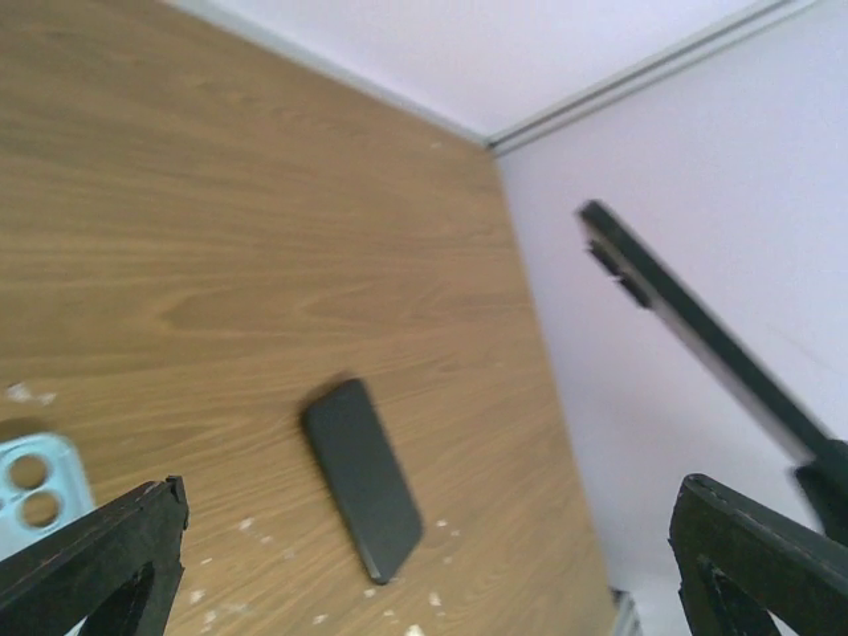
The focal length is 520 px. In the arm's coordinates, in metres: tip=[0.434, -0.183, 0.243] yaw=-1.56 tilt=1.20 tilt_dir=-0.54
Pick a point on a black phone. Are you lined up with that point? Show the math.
Black phone: pixel (342, 427)
Spot straight below the gripper: left of the image
Error right in the image ≈ 0.183 m
Error up in the image ≈ 0.094 m
Image right, in the arm's axes = (cos(yaw), sin(yaw)) = (cos(-1.56), sin(-1.56)) = (0.011, -1.000)
Image up, in the arm's axes = (-sin(yaw), cos(yaw)) = (1.000, 0.011)
Move = error right × image right + error up × image up = 0.183 × (0.011, -1.000) + 0.094 × (1.000, 0.011) = (0.096, -0.182) m
Target = tip + move = (0.434, -0.183) + (0.096, -0.182) = (0.530, -0.365) m
Length of the move = √(0.096² + (-0.182)²) = 0.206 m
Lined up (within 0.02 m)? 0.206 ≥ 0.02, so no
